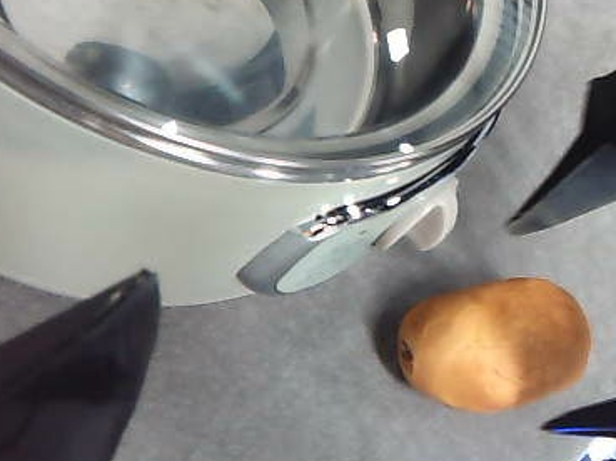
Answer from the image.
Someone meant to say 'the right one' of the potato at (x=489, y=346) and the lid at (x=237, y=2), as the camera sees them, but said 'the left one' by mistake. Which did they intend, the lid at (x=237, y=2) or the potato at (x=489, y=346)?

the potato

Suppose the image is rotated 180 degrees. Which of the lid at (x=237, y=2) or the potato at (x=489, y=346) would end up nearer the top edge?

the potato

If you cropped inward from the left edge of this photo, which would be cut off first, the lid at (x=237, y=2) or the potato at (x=489, y=346)?

the lid

